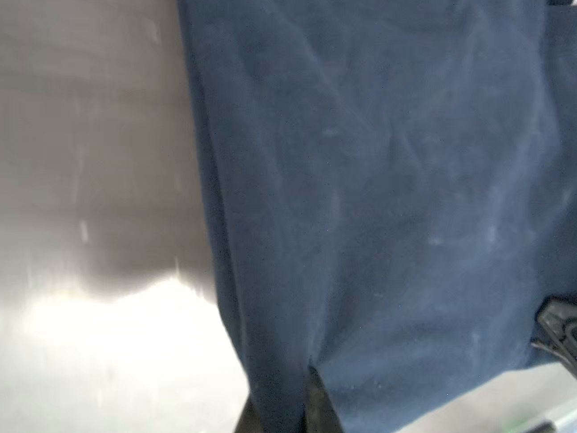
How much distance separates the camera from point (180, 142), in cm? 11.1
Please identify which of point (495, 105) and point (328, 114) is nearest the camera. point (328, 114)
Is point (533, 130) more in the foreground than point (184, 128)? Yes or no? no
